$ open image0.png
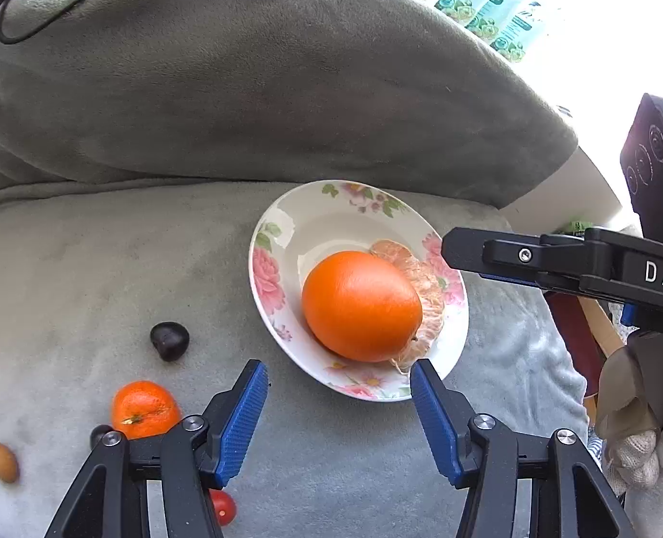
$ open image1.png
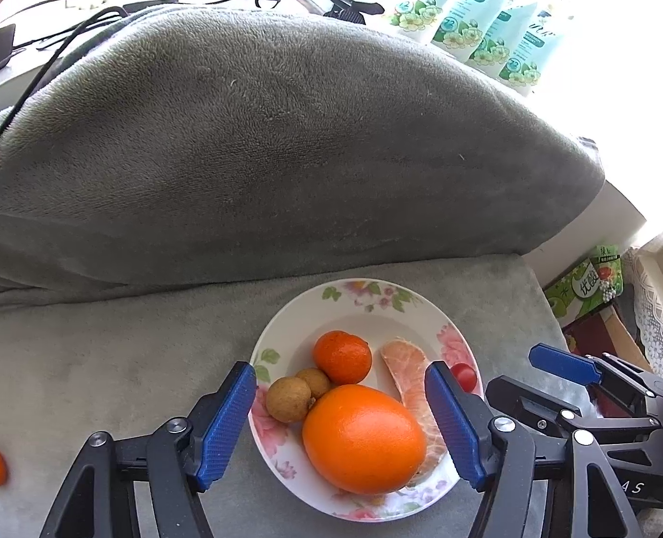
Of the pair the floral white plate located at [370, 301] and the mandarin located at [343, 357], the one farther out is the floral white plate.
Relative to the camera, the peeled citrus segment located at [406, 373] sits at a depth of 20.4 cm.
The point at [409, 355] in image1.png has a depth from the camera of 21.5 cm.
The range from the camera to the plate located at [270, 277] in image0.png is 18.7 cm.
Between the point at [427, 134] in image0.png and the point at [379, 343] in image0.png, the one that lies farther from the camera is the point at [427, 134] in image0.png.
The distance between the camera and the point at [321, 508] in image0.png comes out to 13.8 cm.
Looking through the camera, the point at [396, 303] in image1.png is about 23.6 cm away.
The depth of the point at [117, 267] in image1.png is 17.2 cm.
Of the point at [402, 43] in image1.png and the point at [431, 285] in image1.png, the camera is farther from the point at [431, 285] in image1.png.
